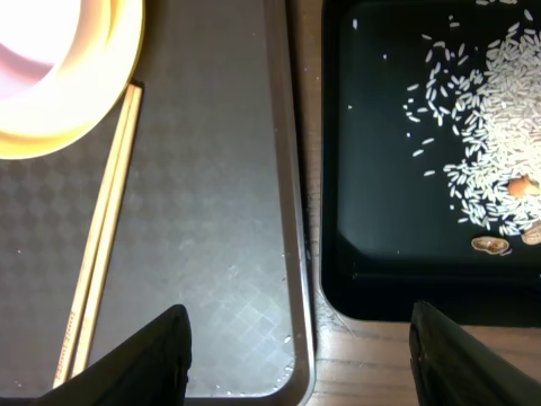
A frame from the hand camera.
Measured from the camera, the point at 263,122 is twenty-three centimetres away.
A string stretched from the point at 495,221 to the point at 81,160 would measure twenty-seven centimetres.
The point at 111,280 has a depth from the camera of twenty-seven centimetres.
The real-world distance between the point at 240,293 and the point at 287,325 is approximately four centimetres.
In camera coordinates, the point at 495,221 has a depth of twenty-two centimetres.
The point at 524,273 has a depth from the camera of twenty-two centimetres.
Relative to the camera, the point at 81,160 sits at a depth of twenty-five centimetres.
